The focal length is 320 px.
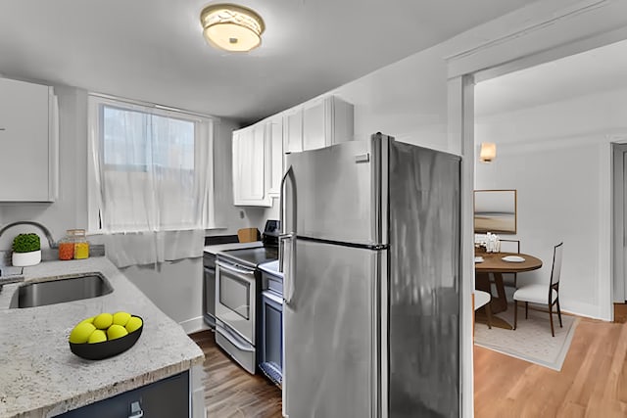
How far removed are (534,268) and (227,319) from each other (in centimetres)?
323

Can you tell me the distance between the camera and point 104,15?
5.36 feet

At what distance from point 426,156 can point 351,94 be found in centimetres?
113

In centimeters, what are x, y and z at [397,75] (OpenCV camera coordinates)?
(57, -91, 217)

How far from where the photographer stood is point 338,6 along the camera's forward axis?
1549mm

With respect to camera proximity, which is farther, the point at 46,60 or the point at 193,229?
the point at 193,229

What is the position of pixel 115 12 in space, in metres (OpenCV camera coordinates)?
(-1.00, -1.00, 1.60)

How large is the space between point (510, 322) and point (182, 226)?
3.83m

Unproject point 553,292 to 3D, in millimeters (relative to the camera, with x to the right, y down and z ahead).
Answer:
(2621, 911, 3469)

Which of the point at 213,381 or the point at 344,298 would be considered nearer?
the point at 344,298

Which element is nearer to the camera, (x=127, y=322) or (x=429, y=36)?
(x=127, y=322)

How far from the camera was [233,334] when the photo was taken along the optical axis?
276 cm

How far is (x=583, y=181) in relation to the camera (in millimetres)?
3789

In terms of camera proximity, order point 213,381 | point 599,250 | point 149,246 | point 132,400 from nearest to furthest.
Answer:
1. point 132,400
2. point 213,381
3. point 149,246
4. point 599,250

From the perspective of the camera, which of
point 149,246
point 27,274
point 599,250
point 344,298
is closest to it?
point 344,298

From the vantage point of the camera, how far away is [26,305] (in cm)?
189

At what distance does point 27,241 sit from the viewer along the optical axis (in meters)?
2.33

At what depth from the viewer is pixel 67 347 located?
1069 millimetres

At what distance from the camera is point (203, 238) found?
3.41 m

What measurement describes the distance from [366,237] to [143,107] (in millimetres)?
2646

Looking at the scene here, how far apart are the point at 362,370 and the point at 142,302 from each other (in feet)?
3.55

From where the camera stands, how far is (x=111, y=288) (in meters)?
1.78

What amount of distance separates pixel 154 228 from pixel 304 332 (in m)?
2.02
